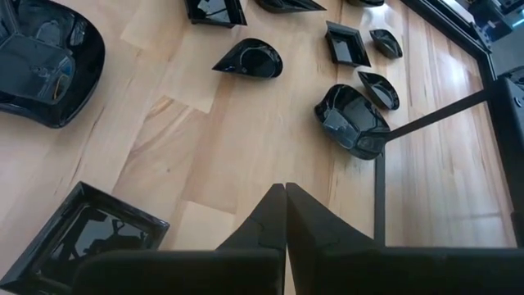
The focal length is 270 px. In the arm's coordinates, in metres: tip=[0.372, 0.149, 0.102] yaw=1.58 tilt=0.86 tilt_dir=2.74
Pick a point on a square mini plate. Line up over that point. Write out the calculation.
Square mini plate: at (342, 36)
Spot straight below the gripper: (209, 228)
Gap right in the image ≈ 0.159 m
Gap up in the image ≈ 0.259 m
Image right, in the arm's axes = (cos(yaw), sin(yaw)) = (cos(1.58), sin(1.58)) = (-0.009, 1.000)
Image up, in the arm's axes = (-sin(yaw), cos(yaw)) = (-1.000, -0.009)
Move = gap right × image right + gap up × image up = 0.159 × (-0.009, 1.000) + 0.259 × (-1.000, -0.009) = (-0.260, 0.157) m
Goal = tip + move = (0.372, 0.149) + (-0.260, 0.157) = (0.112, 0.306) m
Distance to move = √((-0.260)² + 0.157²) = 0.304 m
Lined up before moving (within 0.02 m)? 0.304 ≥ 0.02, so no
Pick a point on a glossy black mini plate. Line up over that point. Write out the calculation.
Glossy black mini plate: at (217, 12)
Spot straight below the gripper: (209, 228)
Gap right in the image ≈ -0.013 m (measured parallel to the ground, though from here the point appears right of the landing spot)
Gap up in the image ≈ 0.212 m
Image right, in the arm's axes = (cos(yaw), sin(yaw)) = (cos(1.58), sin(1.58)) = (-0.009, 1.000)
Image up, in the arm's axes = (-sin(yaw), cos(yaw)) = (-1.000, -0.009)
Move = gap right × image right + gap up × image up = -0.013 × (-0.009, 1.000) + 0.212 × (-1.000, -0.009) = (-0.212, -0.015) m
Goal = tip + move = (0.372, 0.149) + (-0.212, -0.015) = (0.160, 0.134) m
Distance to move = √((-0.212)² + (-0.015)²) = 0.213 m
Lined up before moving (within 0.02 m)? 0.213 ≥ 0.02, so no
